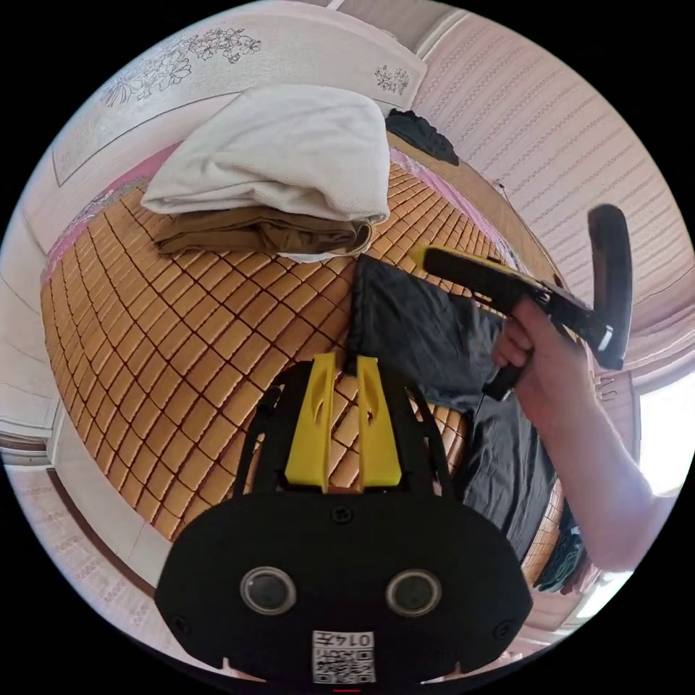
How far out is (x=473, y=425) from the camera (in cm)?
28.8

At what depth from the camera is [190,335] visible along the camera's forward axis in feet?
0.623

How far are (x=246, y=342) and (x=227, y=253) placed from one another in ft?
0.432

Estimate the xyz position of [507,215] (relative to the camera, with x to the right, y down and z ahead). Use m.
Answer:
(0.950, -0.847, 0.837)

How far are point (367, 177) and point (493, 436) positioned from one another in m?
0.460

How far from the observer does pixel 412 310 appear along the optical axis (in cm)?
30.6

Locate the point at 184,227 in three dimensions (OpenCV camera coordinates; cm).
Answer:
(-20.4, -15.7, 17.1)

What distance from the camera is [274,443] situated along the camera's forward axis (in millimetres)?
70

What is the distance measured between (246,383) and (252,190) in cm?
20.8

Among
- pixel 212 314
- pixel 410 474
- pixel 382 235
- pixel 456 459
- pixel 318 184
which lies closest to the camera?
pixel 410 474

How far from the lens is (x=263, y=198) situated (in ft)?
0.550

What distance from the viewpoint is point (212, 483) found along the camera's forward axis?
0.524ft

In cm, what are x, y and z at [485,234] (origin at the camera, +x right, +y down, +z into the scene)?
(47.3, -42.1, 54.9)

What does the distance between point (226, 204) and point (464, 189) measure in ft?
3.314

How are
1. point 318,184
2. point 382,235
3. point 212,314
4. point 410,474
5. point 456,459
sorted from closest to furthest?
1. point 410,474
2. point 318,184
3. point 212,314
4. point 456,459
5. point 382,235

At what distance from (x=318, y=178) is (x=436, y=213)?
450mm

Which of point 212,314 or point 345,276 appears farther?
point 345,276

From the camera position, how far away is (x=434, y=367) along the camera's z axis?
0.958 feet

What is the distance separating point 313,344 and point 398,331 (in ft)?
0.407

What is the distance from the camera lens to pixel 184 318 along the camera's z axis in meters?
0.191

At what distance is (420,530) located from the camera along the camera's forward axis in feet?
0.135
